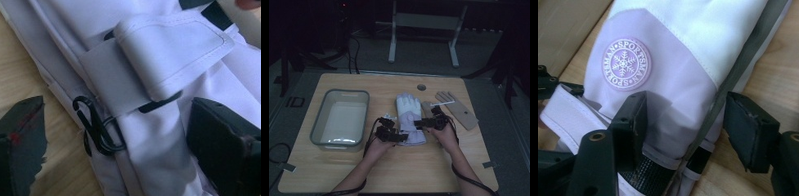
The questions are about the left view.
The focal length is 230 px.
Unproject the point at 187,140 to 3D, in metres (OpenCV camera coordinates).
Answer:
(0.023, 0.018, 0.100)

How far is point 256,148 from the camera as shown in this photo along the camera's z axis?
71mm

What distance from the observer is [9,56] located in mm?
115

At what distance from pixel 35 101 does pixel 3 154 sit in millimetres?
29

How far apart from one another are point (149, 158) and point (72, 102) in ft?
0.13

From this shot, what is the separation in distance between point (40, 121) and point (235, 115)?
0.231 ft

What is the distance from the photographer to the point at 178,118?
97mm

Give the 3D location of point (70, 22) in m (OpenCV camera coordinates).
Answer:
(-0.024, -0.031, 0.091)

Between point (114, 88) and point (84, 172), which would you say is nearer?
point (114, 88)

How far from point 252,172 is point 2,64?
117 millimetres

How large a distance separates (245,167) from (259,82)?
0.09 meters

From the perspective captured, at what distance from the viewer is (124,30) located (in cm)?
8.2

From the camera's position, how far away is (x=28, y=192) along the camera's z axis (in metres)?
0.07

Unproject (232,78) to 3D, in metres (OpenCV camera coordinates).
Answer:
(0.051, -0.010, 0.125)

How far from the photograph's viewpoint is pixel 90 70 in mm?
86

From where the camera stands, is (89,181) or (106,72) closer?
(106,72)

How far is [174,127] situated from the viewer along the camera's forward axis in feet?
0.31

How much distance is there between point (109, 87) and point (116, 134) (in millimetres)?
18

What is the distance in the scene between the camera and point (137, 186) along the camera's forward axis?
0.292ft

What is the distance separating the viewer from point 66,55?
9.2cm

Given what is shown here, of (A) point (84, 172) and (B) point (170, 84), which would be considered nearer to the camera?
(B) point (170, 84)
